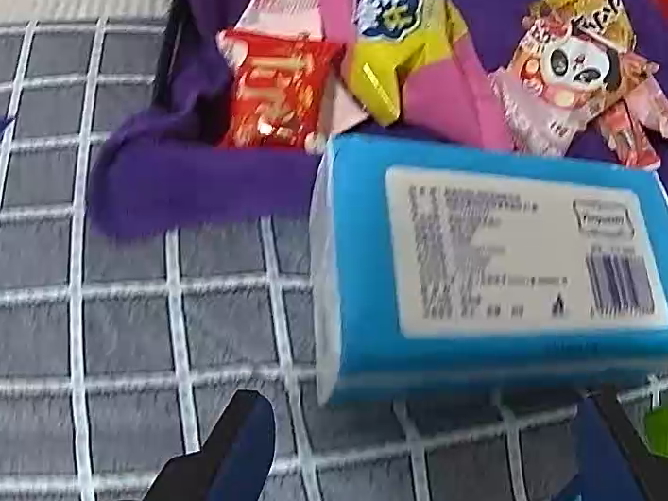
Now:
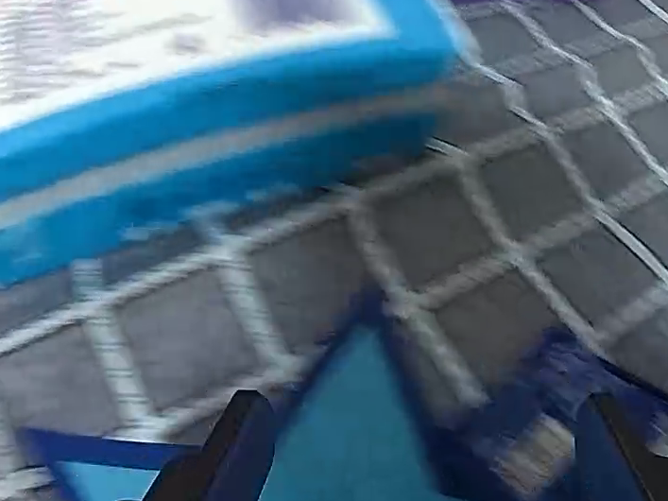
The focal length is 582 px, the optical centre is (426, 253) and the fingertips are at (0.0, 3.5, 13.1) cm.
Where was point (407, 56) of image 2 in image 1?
out of view
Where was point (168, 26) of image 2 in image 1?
[541, 283]
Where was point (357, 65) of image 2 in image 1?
[644, 345]
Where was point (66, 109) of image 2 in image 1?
[473, 335]
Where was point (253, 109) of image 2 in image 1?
[577, 356]
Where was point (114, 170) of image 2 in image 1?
[477, 371]
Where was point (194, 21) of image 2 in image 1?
[557, 282]
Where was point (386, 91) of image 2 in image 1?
[649, 357]
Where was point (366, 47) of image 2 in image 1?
[655, 335]
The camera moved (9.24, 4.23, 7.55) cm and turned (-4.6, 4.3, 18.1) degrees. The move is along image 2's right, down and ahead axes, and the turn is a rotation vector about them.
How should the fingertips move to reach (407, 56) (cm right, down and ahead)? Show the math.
Same point in image 1: out of view, so can't triangulate
Depth ≈ 15.1 cm
Right of the camera ≈ -0.5 cm
Down from the camera ≈ -5.3 cm
Offset = (right, down, depth) − fingertips = (-0.5, -5.3, 15.1) − (0.0, 3.5, 13.1) = (-0.5, -8.8, 2.0) cm
Between the fingers? no
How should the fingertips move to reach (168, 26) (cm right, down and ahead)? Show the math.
Same point in image 1: (541, 283)
Lens distortion: too large to triangulate
Depth ≈ 13.2 cm
Right of the camera ≈ -6.7 cm
Down from the camera ≈ -5.9 cm
Offset = (right, down, depth) − fingertips = (-6.7, -5.9, 13.2) − (0.0, 3.5, 13.1) = (-6.7, -9.4, 0.1) cm
Between the fingers? no
